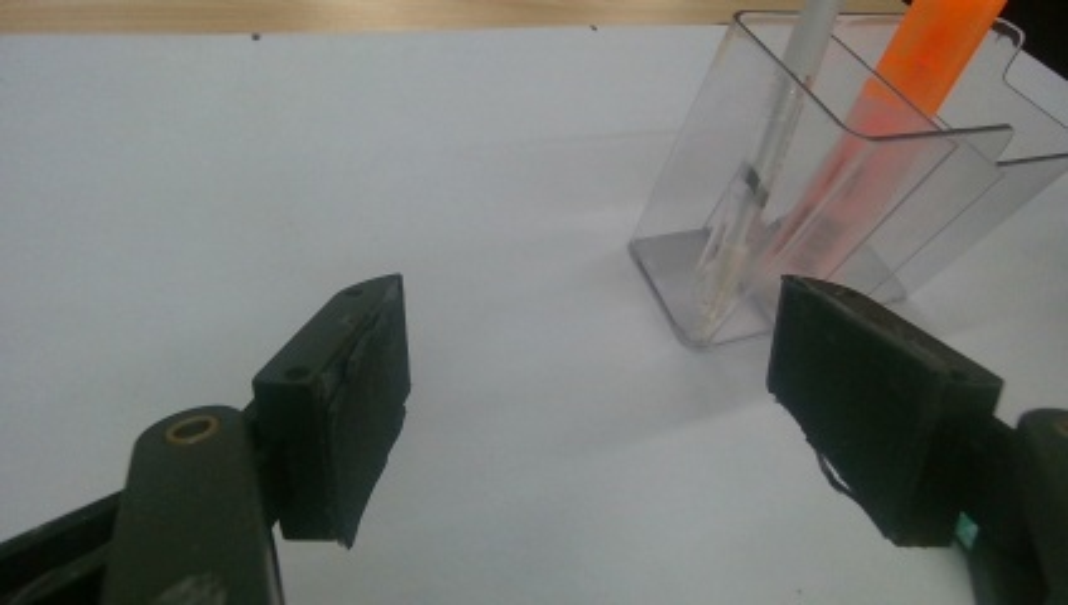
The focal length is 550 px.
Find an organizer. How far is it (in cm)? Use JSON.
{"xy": [887, 185], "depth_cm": 15.2}
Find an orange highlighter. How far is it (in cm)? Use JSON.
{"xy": [943, 28], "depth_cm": 17.5}
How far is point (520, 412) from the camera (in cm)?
18.4
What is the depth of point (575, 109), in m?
0.295
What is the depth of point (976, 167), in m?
0.161
